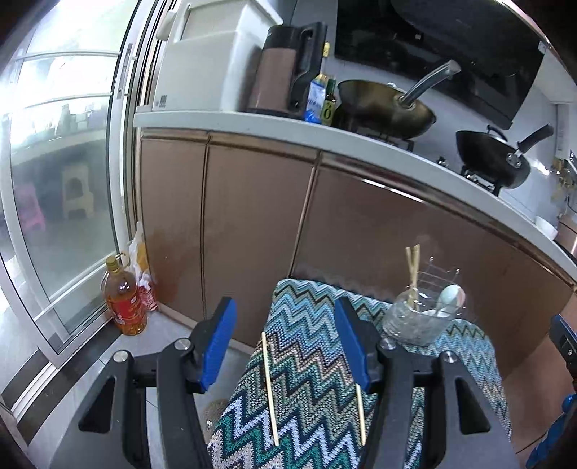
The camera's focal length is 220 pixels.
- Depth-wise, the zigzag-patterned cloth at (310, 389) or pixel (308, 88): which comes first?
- The zigzag-patterned cloth at (310, 389)
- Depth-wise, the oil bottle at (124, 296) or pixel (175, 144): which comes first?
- Pixel (175, 144)
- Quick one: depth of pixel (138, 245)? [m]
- 0.705 metres
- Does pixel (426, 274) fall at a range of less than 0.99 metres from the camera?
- Yes
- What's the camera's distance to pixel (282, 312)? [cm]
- 40.9 centimetres
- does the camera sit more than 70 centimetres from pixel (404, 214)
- No
